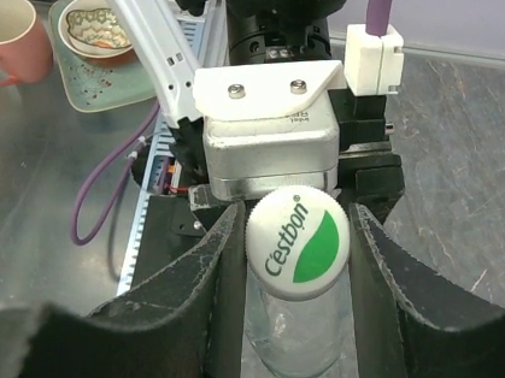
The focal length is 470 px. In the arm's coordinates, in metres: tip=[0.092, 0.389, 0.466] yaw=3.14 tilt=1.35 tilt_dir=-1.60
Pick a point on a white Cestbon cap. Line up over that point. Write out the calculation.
White Cestbon cap: at (297, 225)
Going straight down, the gripper lands at: (300, 217)
Gap right in the picture ≈ -0.003 m
Gap up in the picture ≈ -0.009 m
Picture right, in the arm's axes = (cos(yaw), sin(yaw)) = (cos(3.14), sin(3.14)) = (-1.000, 0.002)
Picture up, in the arm's axes = (-sin(yaw), cos(yaw)) = (-0.002, -1.000)
Move = gap right × picture right + gap up × picture up = -0.003 × (-1.000, 0.002) + (-0.009) × (-0.002, -1.000) = (0.003, 0.009) m
Target = tip + move = (0.092, 0.389) + (0.003, 0.009) = (0.095, 0.398) m
Length of the move = √(0.003² + 0.009²) = 0.009 m
Already lined up (within 0.02 m)? 0.009 < 0.02, so yes
